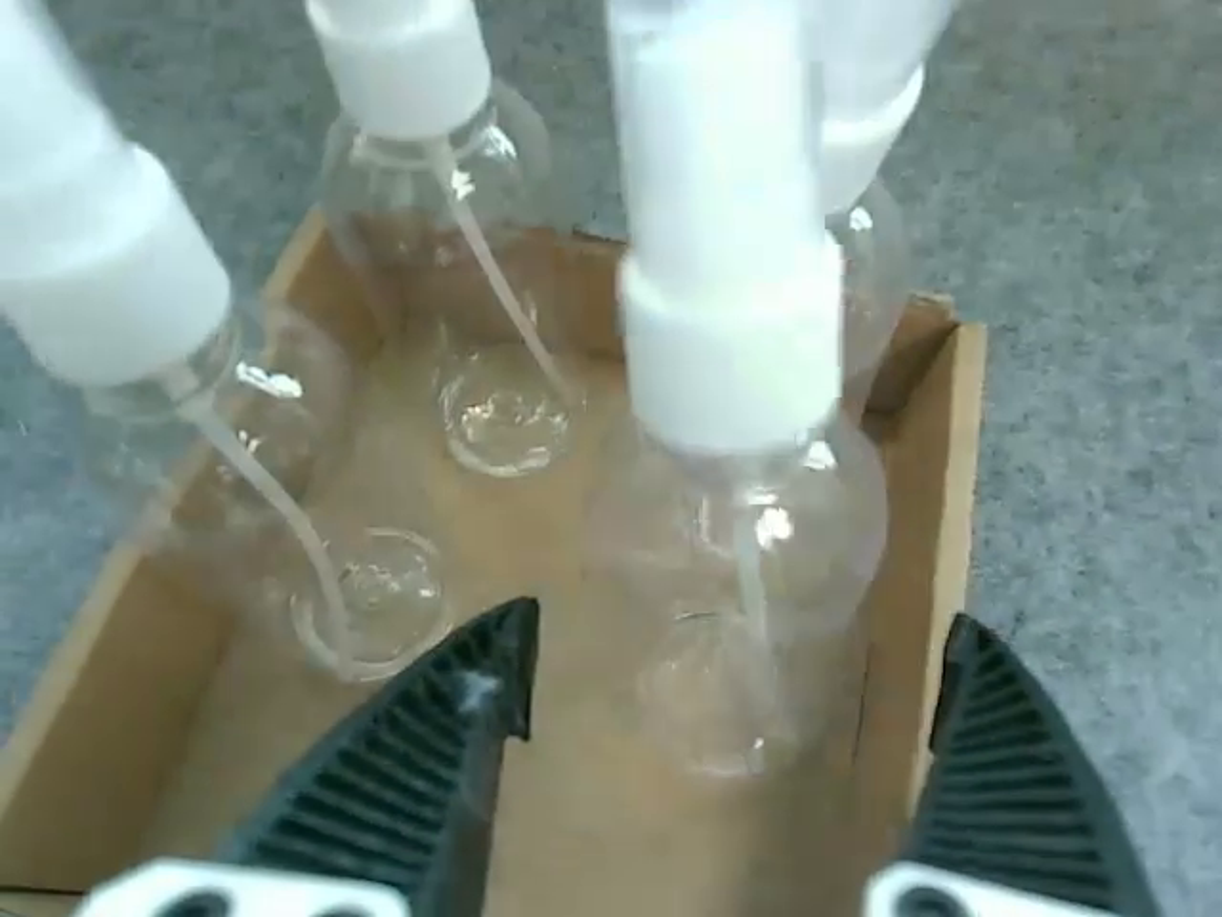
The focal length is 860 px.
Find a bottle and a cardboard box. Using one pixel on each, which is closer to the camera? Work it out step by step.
Bottle: at (440, 205), depth ≈ 14.1 cm
Cardboard box: at (167, 715), depth ≈ 17.7 cm
Compare the depths: 14.1 < 17.7
Answer: bottle
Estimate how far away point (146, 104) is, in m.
0.28
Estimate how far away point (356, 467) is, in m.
0.14
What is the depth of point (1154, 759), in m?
0.18
